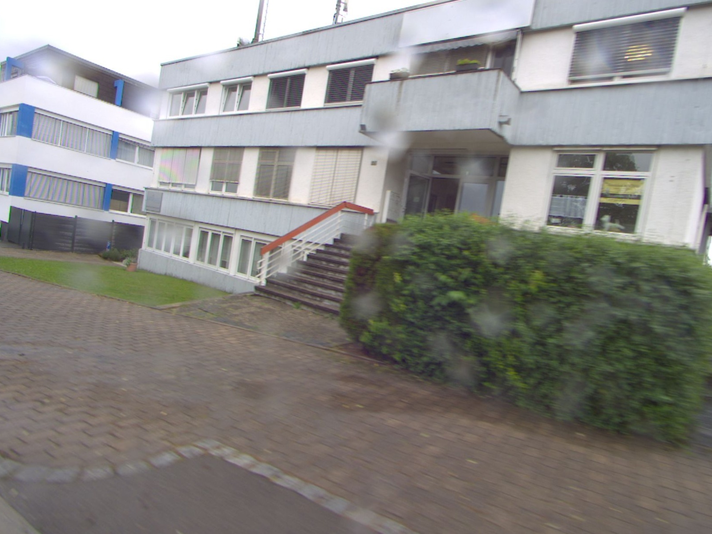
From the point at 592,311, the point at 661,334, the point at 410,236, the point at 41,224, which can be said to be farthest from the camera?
the point at 41,224

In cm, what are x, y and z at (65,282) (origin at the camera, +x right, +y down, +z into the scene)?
(-832, 43, 1315)

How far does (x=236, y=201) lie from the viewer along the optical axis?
719 inches

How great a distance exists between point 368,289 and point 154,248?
1916cm

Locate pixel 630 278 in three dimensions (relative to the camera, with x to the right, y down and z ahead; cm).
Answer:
(298, 12, 458)

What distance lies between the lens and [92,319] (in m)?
7.48

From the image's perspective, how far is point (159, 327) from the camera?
721 cm

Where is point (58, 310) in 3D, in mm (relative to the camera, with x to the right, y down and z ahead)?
(-5152, 732, 7941)

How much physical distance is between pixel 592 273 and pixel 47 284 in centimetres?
1199

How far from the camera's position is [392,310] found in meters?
6.12

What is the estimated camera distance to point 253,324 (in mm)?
8039

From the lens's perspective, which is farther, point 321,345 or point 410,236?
point 321,345

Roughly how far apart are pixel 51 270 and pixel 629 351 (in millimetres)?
18047

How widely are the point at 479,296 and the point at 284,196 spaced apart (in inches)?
481

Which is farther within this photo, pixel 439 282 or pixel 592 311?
pixel 439 282

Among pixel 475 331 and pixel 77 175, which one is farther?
pixel 77 175

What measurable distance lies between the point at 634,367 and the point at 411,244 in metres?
2.99

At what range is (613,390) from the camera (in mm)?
4535

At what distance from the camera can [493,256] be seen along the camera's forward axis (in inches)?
213

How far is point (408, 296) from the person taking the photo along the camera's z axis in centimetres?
596

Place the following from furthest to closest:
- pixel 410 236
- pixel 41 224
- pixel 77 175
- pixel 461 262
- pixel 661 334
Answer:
pixel 77 175
pixel 41 224
pixel 410 236
pixel 461 262
pixel 661 334

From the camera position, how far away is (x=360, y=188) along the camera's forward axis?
46.8 ft

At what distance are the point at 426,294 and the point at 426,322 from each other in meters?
0.37
